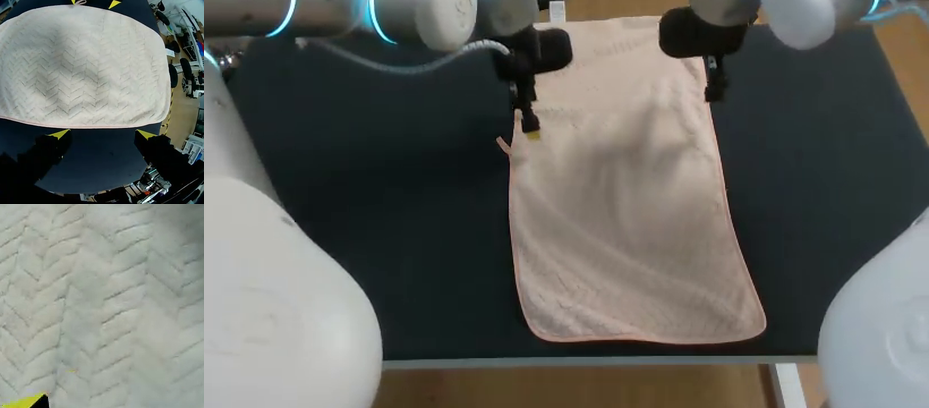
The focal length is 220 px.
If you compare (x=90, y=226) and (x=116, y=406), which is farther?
(x=90, y=226)

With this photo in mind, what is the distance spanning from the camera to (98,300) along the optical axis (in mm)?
148

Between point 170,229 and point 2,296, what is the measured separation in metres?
0.139

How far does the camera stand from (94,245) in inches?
6.14

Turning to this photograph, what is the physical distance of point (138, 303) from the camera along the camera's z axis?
5.71 inches

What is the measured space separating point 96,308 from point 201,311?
0.241 feet

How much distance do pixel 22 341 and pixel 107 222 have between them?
10.9cm

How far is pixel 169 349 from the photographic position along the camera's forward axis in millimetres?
137

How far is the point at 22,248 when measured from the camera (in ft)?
0.531

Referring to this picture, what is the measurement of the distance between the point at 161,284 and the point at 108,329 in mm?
48

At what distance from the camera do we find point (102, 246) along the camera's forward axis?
155 millimetres

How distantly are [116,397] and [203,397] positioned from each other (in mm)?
61

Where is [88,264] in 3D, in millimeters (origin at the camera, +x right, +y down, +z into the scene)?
(-10, -30, 153)

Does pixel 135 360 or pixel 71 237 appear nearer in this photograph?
pixel 135 360

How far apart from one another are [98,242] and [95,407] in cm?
11.7

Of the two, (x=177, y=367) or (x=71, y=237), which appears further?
(x=71, y=237)

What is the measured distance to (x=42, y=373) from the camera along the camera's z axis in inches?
5.55

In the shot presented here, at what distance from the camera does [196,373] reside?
132mm

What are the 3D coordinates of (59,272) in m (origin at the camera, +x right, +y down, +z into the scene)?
(-0.031, -0.024, 0.154)

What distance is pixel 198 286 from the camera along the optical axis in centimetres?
14.4

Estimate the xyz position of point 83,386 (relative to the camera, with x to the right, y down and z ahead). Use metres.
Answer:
(-0.013, 0.053, 0.137)
